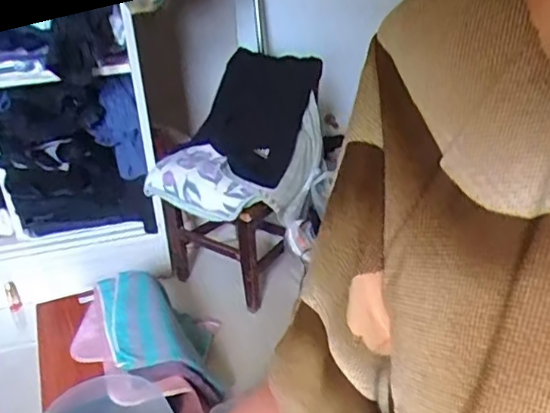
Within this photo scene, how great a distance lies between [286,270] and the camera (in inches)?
67.43

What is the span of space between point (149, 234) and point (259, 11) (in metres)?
1.03

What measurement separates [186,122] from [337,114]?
685mm

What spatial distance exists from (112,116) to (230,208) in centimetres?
52.3

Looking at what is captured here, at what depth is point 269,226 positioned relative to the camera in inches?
63.91

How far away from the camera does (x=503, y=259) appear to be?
0.545ft

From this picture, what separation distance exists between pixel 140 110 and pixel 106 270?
0.54 meters

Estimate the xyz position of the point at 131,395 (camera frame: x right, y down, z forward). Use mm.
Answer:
(-276, 362, 1125)

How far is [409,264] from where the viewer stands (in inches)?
7.73

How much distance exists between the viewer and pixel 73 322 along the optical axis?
1.44 metres

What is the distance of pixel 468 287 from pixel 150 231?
5.790 feet

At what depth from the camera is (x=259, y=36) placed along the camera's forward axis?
7.488ft

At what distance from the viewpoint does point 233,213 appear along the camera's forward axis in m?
1.49

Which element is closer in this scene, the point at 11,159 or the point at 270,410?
the point at 270,410

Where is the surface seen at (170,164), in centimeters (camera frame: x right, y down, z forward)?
(-29.4, -11.8, 164.4)

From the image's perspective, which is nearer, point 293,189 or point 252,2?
point 293,189

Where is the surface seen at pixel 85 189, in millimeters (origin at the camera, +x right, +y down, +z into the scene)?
(-586, -53, 1815)

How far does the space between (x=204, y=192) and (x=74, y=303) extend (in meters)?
0.42

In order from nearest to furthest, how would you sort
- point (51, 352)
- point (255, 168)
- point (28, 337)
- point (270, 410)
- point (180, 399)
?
point (270, 410)
point (180, 399)
point (51, 352)
point (255, 168)
point (28, 337)

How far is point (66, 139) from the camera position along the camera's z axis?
5.509 ft

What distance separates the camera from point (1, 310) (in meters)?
1.73

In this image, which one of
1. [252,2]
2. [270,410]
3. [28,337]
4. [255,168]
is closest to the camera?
[270,410]

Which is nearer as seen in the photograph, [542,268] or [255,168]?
[542,268]
